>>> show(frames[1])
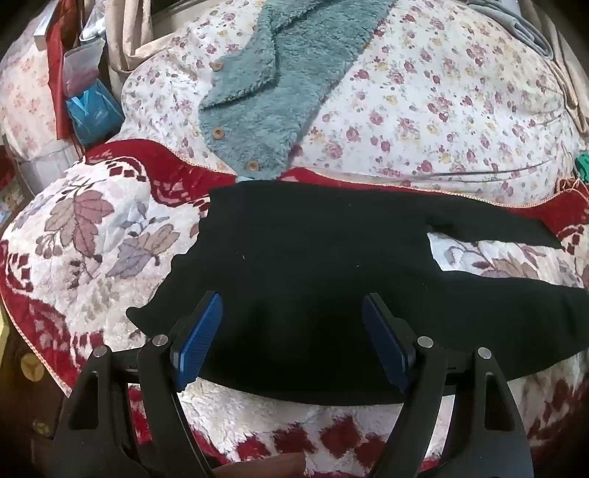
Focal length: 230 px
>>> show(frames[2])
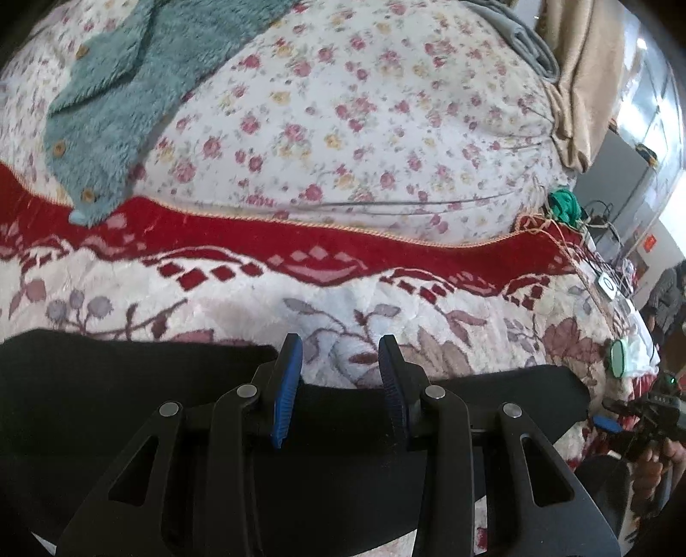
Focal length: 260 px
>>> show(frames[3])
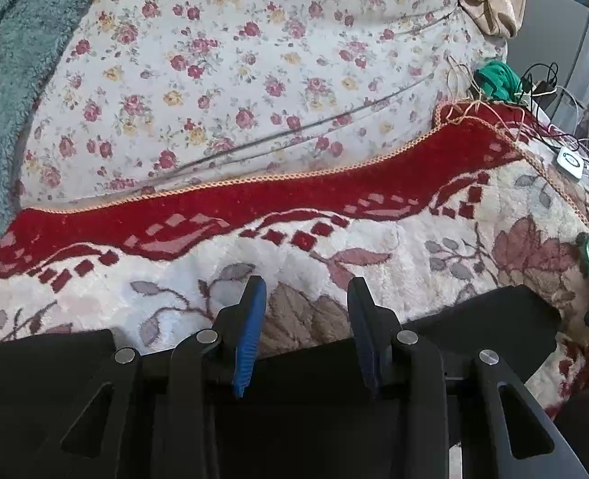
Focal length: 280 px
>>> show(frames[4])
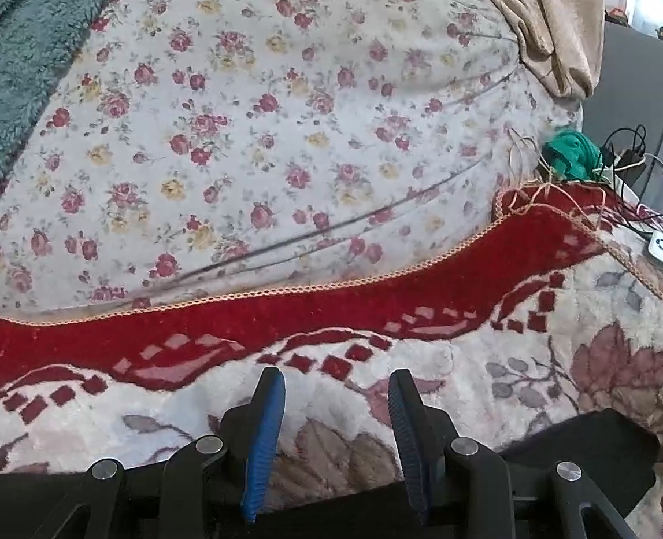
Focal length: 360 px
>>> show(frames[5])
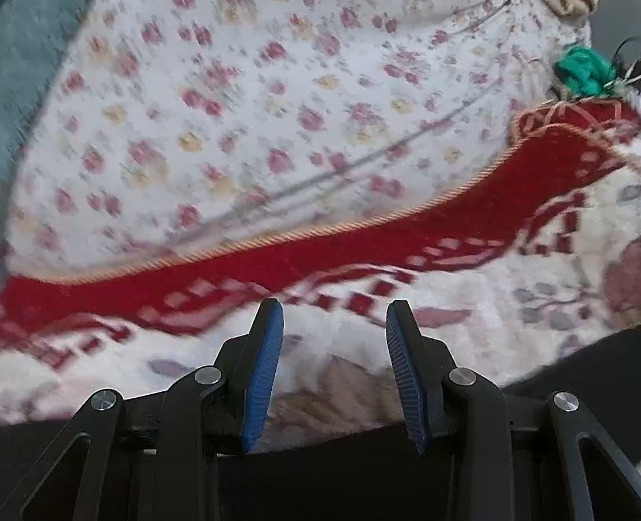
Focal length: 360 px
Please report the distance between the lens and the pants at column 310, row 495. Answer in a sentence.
The pants at column 310, row 495 lie at roughly 160 mm from the camera.
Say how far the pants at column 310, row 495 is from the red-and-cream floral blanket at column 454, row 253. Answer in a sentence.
A string stretched from the pants at column 310, row 495 to the red-and-cream floral blanket at column 454, row 253 would measure 296 mm.
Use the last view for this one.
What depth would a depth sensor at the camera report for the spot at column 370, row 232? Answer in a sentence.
Along the camera's viewing axis, the spot at column 370, row 232 is 420 mm out.
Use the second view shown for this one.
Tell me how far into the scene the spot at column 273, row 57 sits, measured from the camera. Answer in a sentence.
The distance from the camera to the spot at column 273, row 57 is 278 mm.
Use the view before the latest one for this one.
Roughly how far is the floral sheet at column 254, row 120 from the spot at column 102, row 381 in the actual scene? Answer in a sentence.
The straight-line distance between the floral sheet at column 254, row 120 and the spot at column 102, row 381 is 329 mm.
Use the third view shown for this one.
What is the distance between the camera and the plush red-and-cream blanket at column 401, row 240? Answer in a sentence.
The picture puts the plush red-and-cream blanket at column 401, row 240 at a depth of 312 mm.
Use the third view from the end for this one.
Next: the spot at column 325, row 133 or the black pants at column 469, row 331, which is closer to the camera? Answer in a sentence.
Measured from the camera, the closer of the spot at column 325, row 133 and the black pants at column 469, row 331 is the black pants at column 469, row 331.
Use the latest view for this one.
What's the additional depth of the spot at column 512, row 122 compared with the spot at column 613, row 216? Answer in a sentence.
Seen from the camera, the spot at column 512, row 122 lies further off than the spot at column 613, row 216 by about 146 mm.
